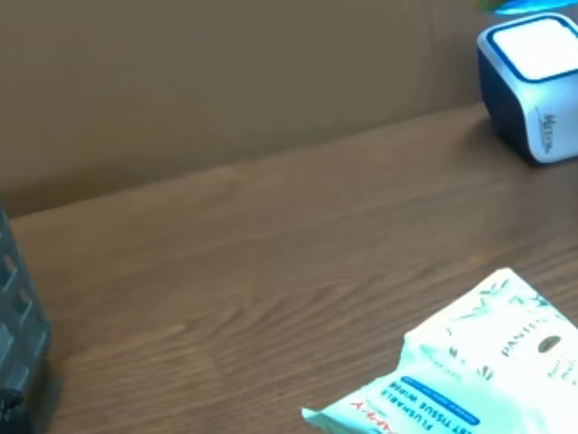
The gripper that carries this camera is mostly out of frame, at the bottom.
Operator: Quick one: fingertip distance to the cream Pantene tube? No need to be exact.
Robot: 0.22 meters
